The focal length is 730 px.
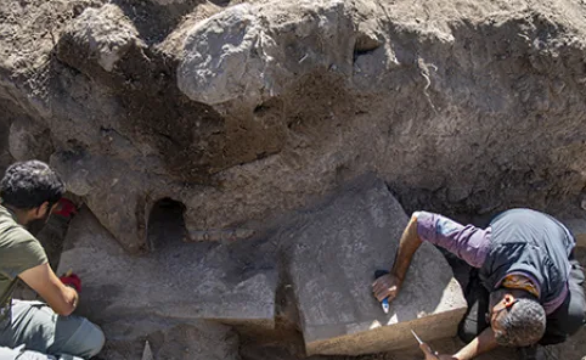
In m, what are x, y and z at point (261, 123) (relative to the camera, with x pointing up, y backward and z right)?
(0.26, -3.40, -0.14)

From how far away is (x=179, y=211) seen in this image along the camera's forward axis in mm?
3883

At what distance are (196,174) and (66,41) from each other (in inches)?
33.1

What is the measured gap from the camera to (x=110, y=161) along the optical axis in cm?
357

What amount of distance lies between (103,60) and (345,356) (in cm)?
180

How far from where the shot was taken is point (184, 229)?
149 inches

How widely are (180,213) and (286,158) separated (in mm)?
702

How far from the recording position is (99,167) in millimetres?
3562

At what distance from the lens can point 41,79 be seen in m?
3.50

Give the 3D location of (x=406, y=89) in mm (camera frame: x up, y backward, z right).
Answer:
(435, -3548, 549)

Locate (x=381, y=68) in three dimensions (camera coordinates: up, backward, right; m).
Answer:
(0.52, -3.47, 0.42)

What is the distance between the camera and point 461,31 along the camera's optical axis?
3656 mm

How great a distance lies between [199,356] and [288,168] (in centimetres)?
100

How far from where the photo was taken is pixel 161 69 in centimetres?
332

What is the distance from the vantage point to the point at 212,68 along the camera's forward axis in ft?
10.5

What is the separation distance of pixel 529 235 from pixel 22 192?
228 centimetres

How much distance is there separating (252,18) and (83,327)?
157 centimetres

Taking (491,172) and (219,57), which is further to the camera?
(491,172)

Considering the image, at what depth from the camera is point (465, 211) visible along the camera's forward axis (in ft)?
12.9
